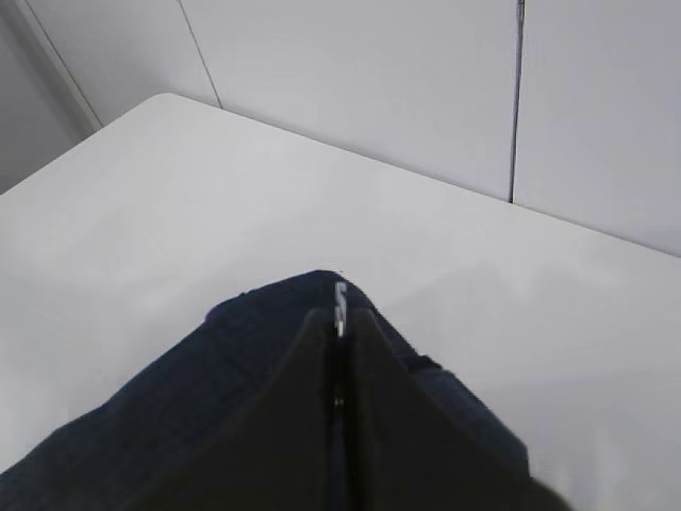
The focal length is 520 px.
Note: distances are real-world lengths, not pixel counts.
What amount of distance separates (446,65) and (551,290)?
19.1 cm

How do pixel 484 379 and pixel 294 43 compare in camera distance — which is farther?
pixel 294 43

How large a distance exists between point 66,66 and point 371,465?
3.462ft

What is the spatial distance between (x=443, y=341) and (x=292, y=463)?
0.330 meters

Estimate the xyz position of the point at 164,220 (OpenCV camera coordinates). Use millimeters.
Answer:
(-187, -16, 550)

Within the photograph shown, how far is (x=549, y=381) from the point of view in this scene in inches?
13.53

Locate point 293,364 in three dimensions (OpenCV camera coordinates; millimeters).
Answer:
(-9, 23, 92)

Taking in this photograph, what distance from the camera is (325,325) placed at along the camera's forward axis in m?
0.107

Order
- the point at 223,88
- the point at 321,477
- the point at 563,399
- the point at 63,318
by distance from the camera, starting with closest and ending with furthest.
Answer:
the point at 321,477
the point at 563,399
the point at 63,318
the point at 223,88

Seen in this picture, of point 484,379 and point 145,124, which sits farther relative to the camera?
point 145,124

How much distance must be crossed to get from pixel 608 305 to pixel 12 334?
1.631ft

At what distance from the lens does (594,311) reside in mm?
373

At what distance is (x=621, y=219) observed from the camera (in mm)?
404

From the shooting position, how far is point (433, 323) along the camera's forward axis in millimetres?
394

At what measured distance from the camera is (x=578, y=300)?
382 millimetres

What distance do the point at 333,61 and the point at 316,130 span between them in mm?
107

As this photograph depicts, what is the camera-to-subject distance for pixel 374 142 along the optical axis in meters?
0.535

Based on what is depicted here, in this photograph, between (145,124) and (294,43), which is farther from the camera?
(145,124)

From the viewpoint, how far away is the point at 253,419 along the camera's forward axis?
0.249ft

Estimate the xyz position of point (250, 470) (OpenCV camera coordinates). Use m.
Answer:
(-0.011, 0.028, 0.063)

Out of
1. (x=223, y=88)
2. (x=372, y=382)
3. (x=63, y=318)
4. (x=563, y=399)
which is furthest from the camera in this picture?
(x=223, y=88)

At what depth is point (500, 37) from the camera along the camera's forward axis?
36.7cm

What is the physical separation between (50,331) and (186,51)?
367mm
